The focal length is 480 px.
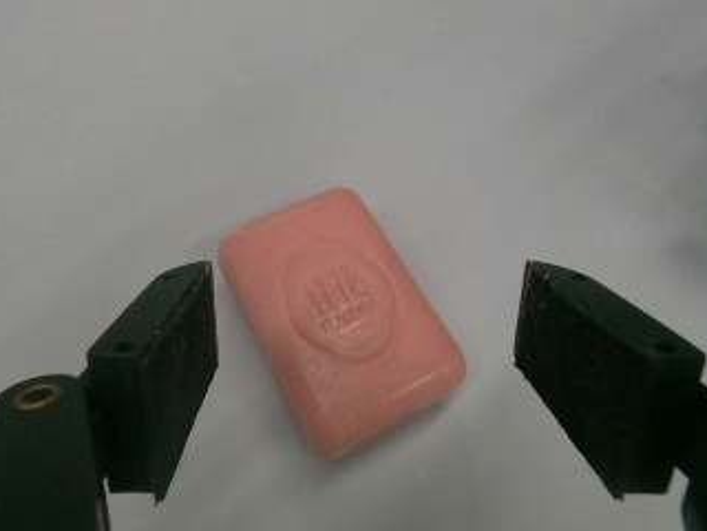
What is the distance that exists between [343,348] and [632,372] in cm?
8.0

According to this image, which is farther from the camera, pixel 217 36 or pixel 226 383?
pixel 217 36

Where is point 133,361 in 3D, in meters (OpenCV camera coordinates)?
(-0.031, 0.013, 0.064)

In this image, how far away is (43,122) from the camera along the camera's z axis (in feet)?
0.635

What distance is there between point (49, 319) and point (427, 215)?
0.146 m

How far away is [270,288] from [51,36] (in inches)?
7.15

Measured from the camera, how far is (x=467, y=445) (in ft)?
0.518

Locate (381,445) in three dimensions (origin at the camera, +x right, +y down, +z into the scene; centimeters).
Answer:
(0.9, 5.8, 15.4)

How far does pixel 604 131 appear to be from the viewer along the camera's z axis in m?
0.228

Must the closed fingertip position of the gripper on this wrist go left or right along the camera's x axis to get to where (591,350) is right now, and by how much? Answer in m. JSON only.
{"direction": "right", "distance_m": 0.037}

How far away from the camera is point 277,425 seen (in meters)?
0.153

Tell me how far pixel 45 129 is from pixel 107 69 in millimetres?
41

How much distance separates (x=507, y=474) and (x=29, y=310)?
0.170 m

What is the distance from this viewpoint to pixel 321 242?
0.154 m

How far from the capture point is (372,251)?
15.5 centimetres

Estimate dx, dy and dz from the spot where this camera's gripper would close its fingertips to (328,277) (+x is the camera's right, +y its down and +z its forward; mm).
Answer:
(-9, -3, 35)

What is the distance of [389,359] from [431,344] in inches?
0.54

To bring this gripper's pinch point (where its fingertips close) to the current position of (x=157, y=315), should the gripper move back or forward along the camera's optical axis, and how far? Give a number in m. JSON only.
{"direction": "back", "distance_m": 0.038}

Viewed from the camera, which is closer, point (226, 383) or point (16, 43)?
point (226, 383)

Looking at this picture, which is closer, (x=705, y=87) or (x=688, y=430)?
(x=688, y=430)

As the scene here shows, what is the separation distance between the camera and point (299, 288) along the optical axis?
146 millimetres

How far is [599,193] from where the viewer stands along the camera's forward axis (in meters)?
0.211

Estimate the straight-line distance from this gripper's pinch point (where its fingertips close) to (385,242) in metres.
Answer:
0.049

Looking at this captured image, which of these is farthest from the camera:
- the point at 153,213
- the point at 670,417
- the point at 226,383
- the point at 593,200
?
the point at 593,200

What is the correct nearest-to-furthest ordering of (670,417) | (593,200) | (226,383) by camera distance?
(670,417)
(226,383)
(593,200)

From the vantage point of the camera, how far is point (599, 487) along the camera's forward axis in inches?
6.20

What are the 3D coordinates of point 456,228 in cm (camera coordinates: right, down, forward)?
(4.0, -1.4, 19.4)
